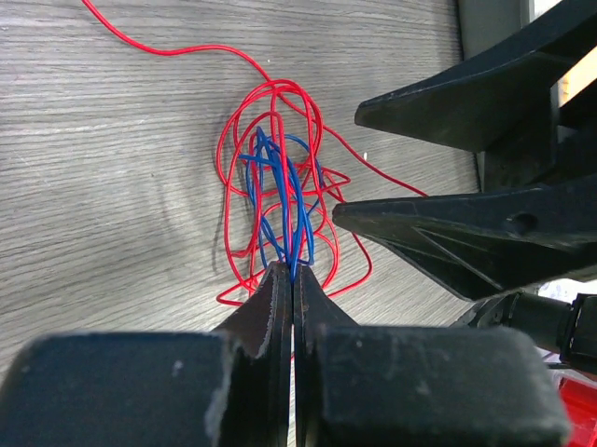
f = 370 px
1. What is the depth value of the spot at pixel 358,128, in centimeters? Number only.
24.7
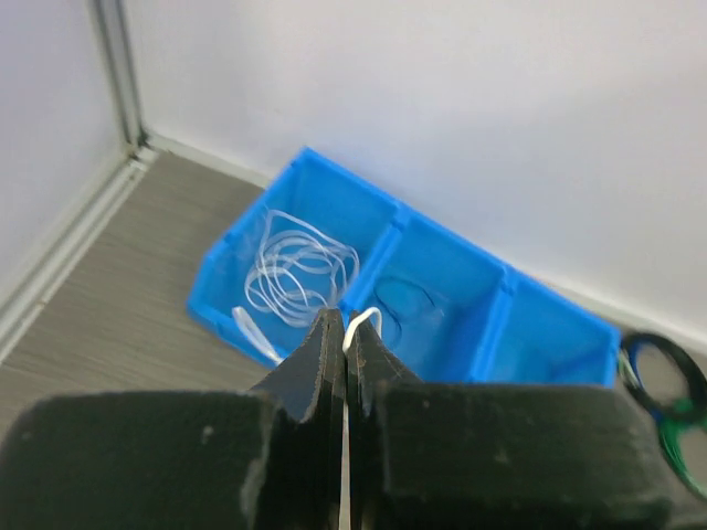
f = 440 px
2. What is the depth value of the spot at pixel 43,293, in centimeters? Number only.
48.3
